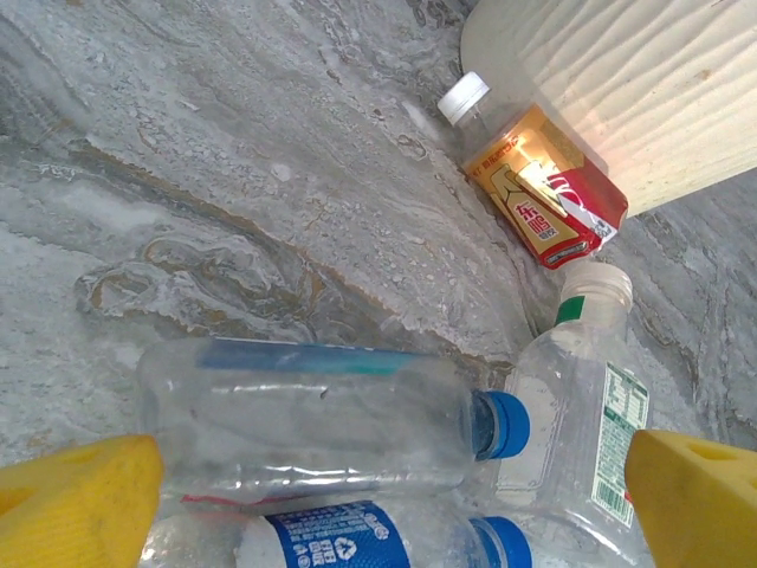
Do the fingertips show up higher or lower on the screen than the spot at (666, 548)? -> In the picture, the fingertips appear higher than the spot at (666, 548).
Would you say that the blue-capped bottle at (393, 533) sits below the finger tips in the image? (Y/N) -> Y.
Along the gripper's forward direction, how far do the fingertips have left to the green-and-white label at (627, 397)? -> 11.1 cm from the fingertips.
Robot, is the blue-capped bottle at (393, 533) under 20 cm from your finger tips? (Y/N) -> Y.
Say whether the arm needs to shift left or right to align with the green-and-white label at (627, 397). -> right
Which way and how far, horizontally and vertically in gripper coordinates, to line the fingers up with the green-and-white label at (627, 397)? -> Move 11.6 cm right and 7.4 cm down.
